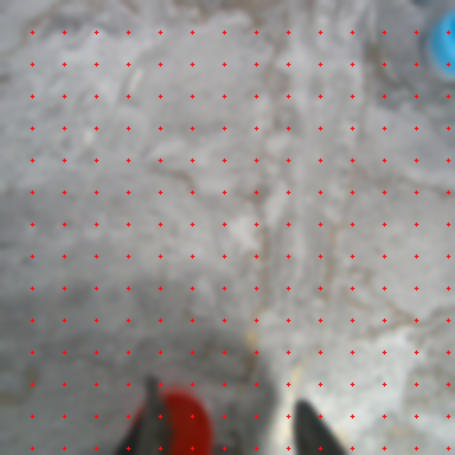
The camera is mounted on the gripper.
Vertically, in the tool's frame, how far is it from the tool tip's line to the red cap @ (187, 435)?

down: 0.003 metres

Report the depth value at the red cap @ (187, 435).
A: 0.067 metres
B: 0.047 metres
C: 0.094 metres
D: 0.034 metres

C

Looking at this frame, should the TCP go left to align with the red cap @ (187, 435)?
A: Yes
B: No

A

